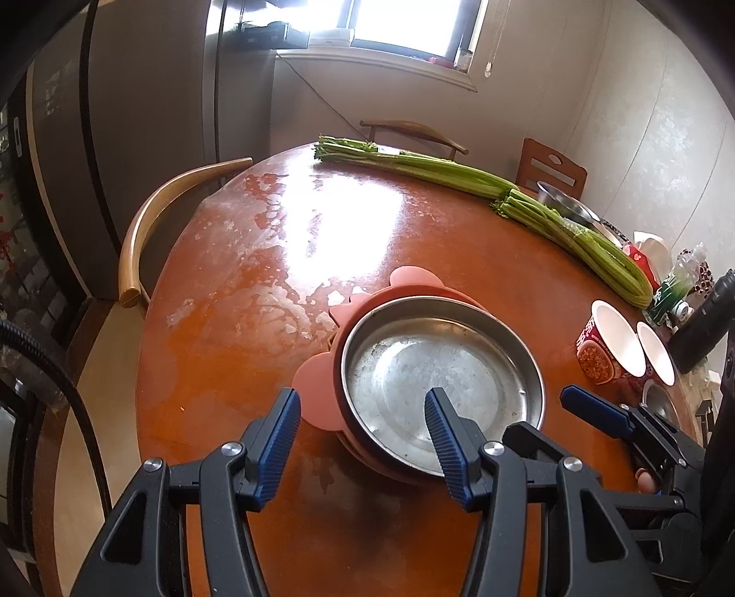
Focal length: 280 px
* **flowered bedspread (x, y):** Not in the image.
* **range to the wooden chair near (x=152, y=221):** 36 cm.
